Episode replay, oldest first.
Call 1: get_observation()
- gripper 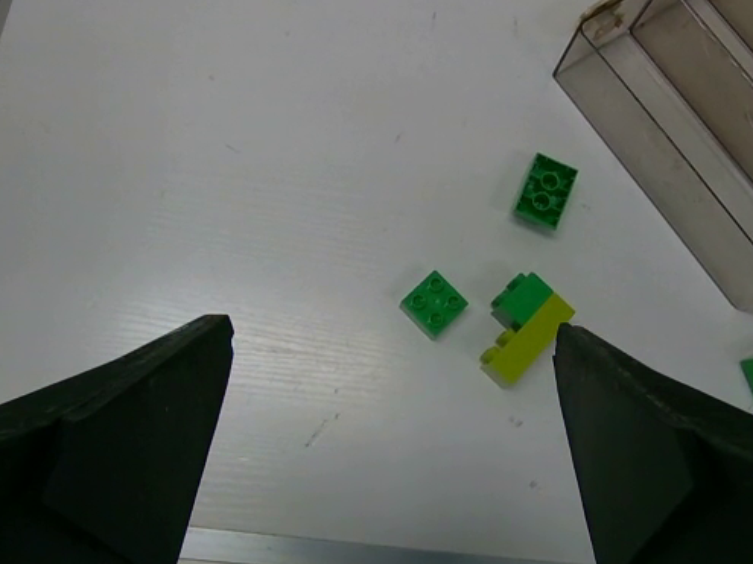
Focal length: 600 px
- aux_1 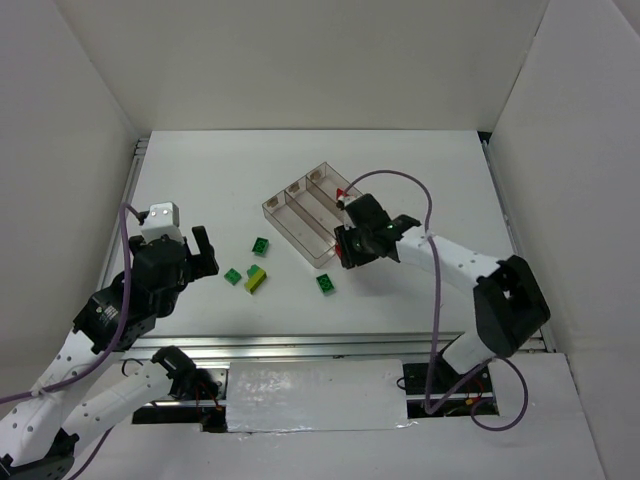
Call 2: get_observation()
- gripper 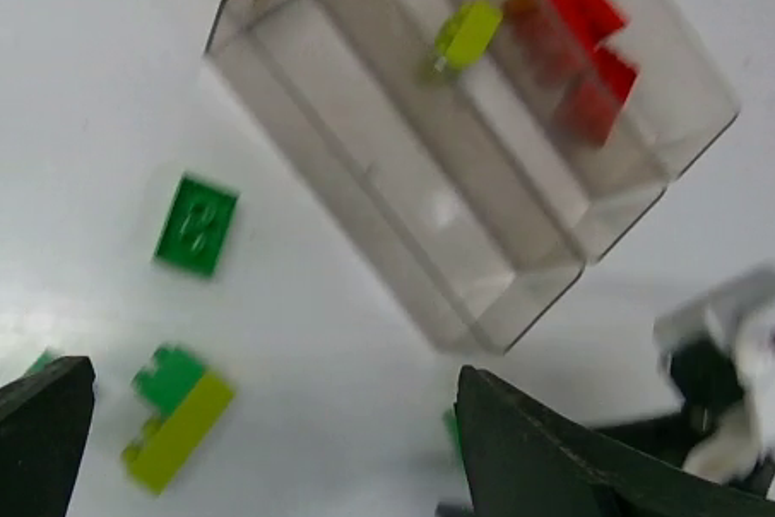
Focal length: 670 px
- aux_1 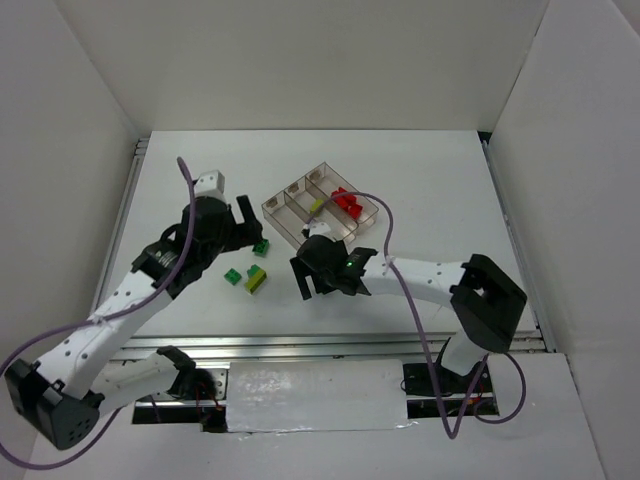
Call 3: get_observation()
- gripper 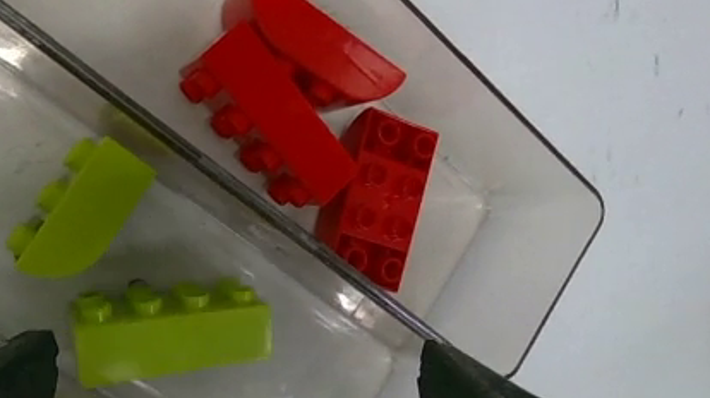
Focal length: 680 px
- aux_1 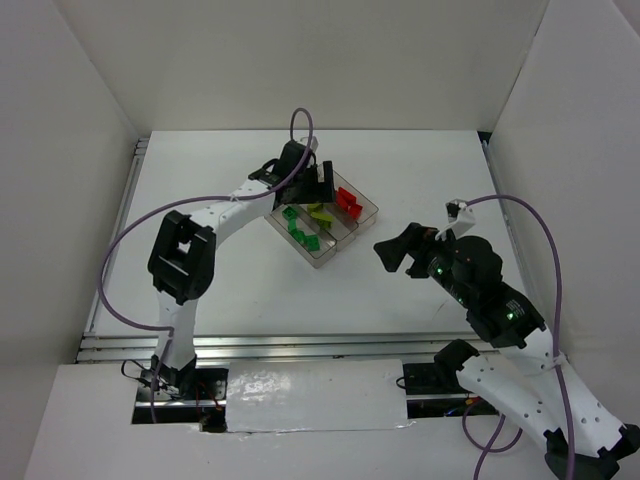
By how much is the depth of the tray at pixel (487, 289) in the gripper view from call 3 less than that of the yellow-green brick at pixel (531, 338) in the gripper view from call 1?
10.3cm.
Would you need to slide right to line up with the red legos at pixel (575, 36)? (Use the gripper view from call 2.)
Yes.
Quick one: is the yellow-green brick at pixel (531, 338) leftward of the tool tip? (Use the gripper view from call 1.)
No.
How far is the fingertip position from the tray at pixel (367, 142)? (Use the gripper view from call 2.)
27.7cm.
